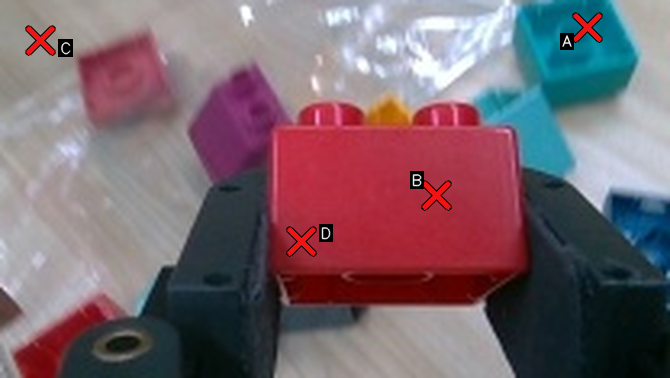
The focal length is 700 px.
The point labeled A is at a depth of 238 millimeters.
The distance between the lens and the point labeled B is 91 millimeters.
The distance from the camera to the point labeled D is 90 millimeters.
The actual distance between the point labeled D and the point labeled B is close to 18 millimeters.
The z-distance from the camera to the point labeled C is 293 millimeters.
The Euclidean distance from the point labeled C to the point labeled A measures 218 millimeters.
